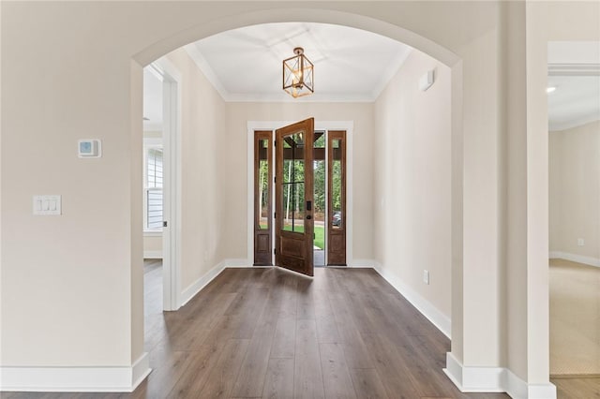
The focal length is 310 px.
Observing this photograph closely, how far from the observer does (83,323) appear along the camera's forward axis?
183 cm

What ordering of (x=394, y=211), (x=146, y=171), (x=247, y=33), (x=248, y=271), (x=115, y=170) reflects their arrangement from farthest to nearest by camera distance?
(x=146, y=171), (x=248, y=271), (x=394, y=211), (x=247, y=33), (x=115, y=170)

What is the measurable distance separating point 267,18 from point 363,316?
262 centimetres

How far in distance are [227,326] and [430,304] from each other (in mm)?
1882

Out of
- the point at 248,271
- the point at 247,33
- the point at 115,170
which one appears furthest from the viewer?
the point at 248,271

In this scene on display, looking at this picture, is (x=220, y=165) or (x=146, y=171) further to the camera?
(x=146, y=171)

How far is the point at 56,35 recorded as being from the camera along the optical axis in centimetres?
186

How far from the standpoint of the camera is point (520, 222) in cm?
174

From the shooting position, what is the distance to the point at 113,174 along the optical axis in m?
1.84

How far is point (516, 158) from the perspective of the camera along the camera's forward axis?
178cm

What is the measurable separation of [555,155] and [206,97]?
6.39 m

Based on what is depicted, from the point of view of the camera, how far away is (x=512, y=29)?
1797 millimetres

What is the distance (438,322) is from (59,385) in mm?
2793

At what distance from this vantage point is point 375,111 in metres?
5.02

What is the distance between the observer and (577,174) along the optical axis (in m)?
5.63

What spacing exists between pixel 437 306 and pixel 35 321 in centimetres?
298

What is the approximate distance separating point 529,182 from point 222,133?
4.20 meters

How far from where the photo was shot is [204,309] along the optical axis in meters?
3.11

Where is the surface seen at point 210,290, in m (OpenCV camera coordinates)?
(-1.10, 1.12, 3.74)

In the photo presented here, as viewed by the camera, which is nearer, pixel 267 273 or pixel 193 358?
pixel 193 358

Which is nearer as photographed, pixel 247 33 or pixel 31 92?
pixel 31 92

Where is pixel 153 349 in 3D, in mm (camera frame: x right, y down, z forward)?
(-1098, 1126, 2283)

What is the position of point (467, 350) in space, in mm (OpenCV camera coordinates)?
(1009, 913, 1840)
